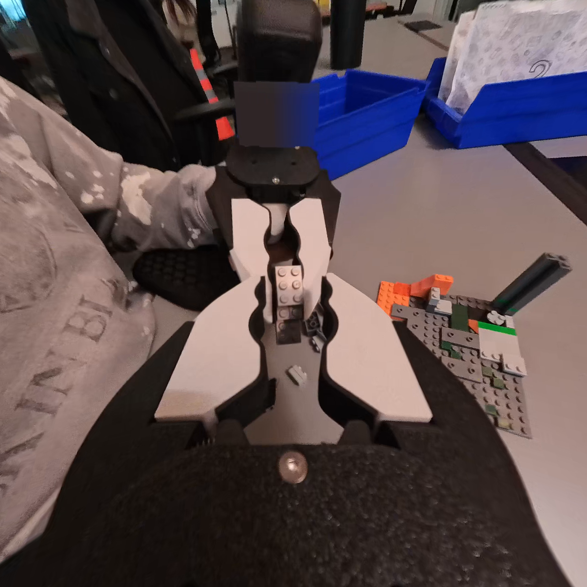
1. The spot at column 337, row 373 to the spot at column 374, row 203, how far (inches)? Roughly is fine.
15 inches.
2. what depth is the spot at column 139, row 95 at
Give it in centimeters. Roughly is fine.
73 centimeters.
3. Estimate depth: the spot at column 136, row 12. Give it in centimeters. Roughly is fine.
80 centimeters.
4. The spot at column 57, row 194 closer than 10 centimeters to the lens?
No.
